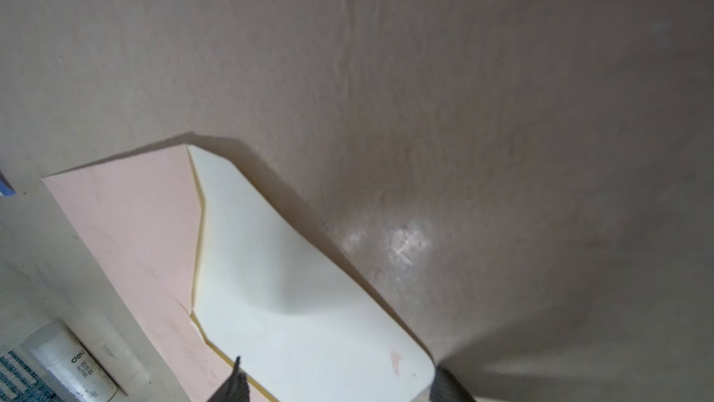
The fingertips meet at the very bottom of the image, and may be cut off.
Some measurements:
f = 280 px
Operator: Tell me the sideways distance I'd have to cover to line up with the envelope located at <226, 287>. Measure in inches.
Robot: 1.8 in left
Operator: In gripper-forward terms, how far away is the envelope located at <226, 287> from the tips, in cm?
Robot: 3.5 cm
